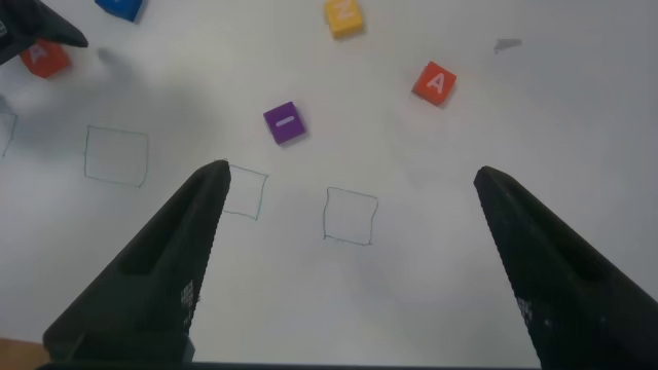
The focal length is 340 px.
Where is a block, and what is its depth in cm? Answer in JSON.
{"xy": [433, 86], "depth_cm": 31.3}
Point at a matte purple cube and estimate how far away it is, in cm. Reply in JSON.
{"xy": [286, 128], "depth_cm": 30.6}
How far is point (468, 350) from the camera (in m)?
0.327
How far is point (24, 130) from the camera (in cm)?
30.9
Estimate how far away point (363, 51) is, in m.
0.326
